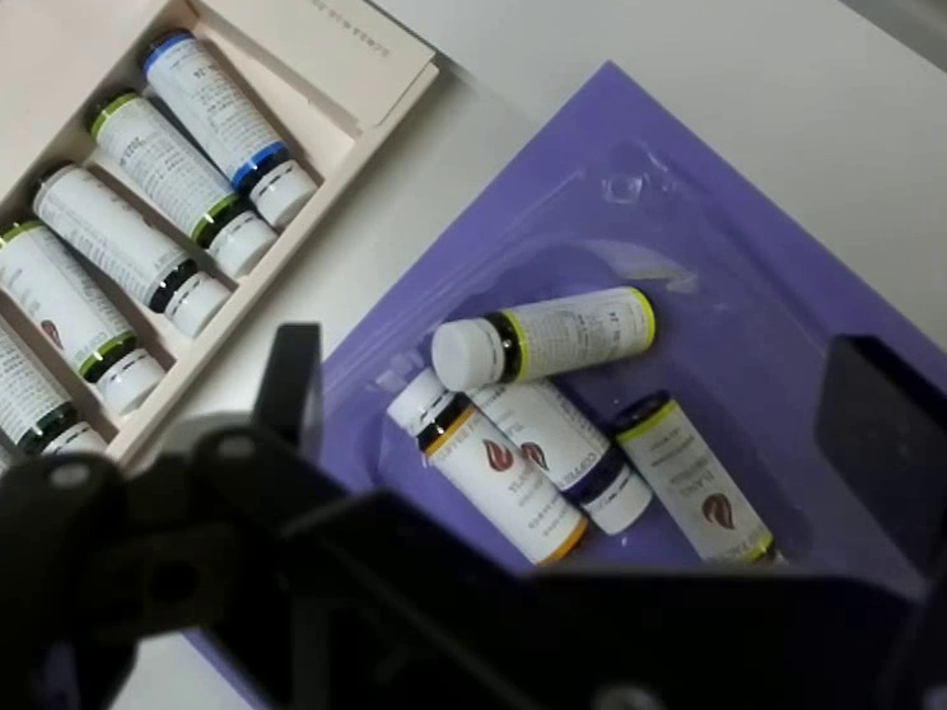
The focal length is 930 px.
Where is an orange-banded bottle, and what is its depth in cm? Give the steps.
Location: (505, 480)
Edge pixels: (405, 388), (569, 552)
Size in the image = √((569 - 405)² + (552 - 388)²) = 232 px
Real size ≈ 7.6 cm
Distance = focal length · real size / size in the image = 930 · 7.6 / 232 = 30.5 cm
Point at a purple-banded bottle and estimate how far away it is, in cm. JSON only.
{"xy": [561, 451], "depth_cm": 31.1}
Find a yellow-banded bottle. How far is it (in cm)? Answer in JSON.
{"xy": [581, 336], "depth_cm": 30.3}
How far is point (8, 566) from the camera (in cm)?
9.2
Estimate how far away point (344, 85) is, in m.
0.326
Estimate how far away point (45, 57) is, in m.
0.354
